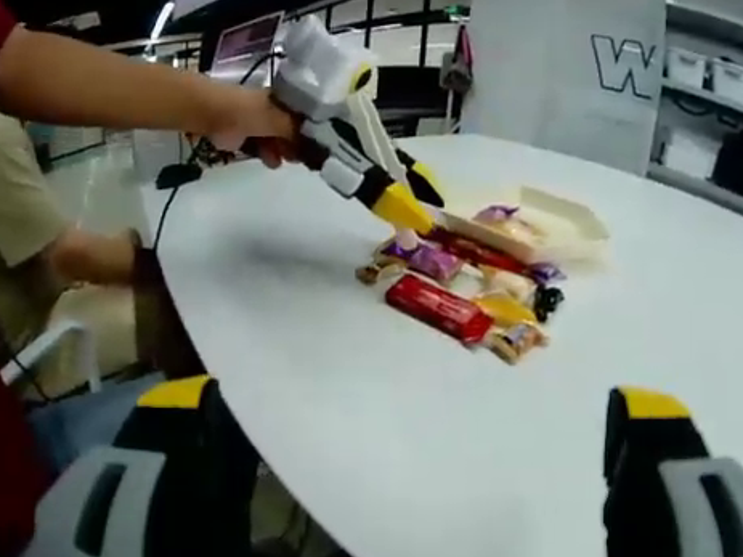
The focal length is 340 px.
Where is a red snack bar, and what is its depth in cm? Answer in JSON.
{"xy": [416, 296], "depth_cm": 24.9}
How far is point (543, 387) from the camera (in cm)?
18.6
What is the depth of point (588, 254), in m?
0.327
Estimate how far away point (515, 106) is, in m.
2.433
